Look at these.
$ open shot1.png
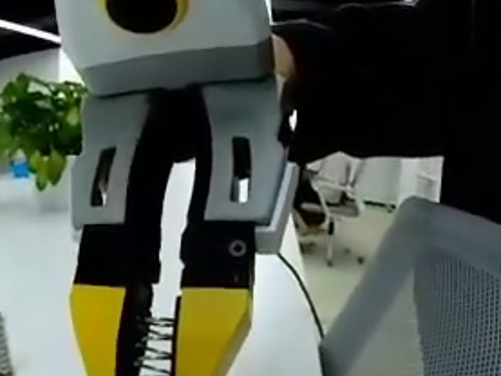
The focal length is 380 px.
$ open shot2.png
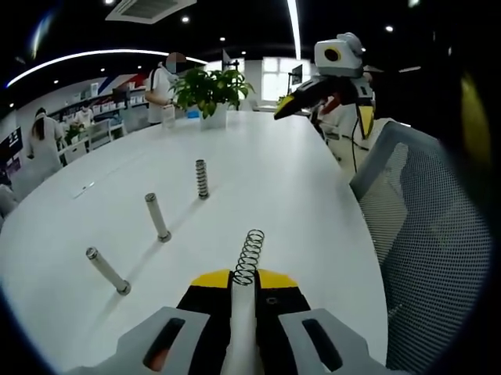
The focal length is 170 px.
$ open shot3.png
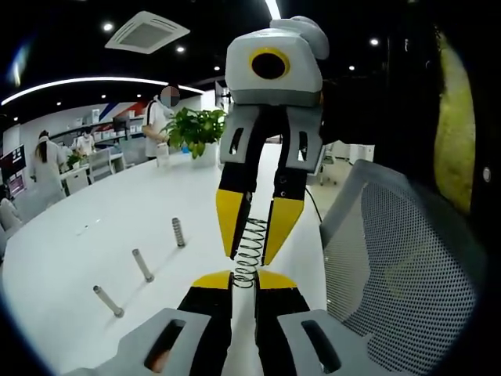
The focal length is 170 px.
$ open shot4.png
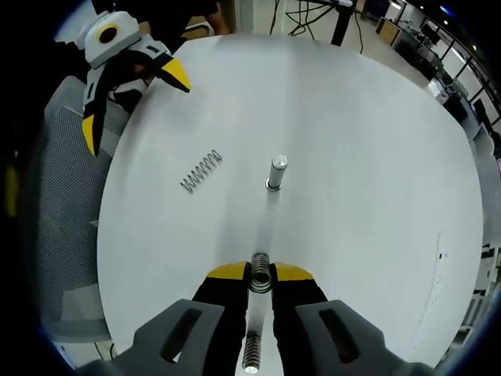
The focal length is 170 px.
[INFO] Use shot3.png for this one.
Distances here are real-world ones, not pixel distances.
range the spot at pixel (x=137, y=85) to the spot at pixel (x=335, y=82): 6.046 m.
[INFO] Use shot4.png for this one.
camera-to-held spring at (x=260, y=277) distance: 0.102 m.
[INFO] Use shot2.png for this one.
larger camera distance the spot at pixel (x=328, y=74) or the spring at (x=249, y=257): The spot at pixel (x=328, y=74).
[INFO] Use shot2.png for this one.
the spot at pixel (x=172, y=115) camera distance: 0.792 m.
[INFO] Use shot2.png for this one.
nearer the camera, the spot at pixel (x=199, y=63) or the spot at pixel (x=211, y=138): The spot at pixel (x=211, y=138).
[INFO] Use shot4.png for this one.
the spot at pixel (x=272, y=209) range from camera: 0.167 m.
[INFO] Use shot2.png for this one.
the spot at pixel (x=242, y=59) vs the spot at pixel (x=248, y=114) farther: The spot at pixel (x=242, y=59).
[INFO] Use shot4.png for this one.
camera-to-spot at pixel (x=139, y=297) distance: 0.140 m.
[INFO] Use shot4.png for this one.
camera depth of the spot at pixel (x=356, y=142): 0.186 m.
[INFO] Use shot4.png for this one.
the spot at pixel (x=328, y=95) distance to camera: 0.208 m.
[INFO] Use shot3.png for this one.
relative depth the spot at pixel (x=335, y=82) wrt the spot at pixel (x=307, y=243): -0.122 m.
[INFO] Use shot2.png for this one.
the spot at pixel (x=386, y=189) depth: 0.210 m.
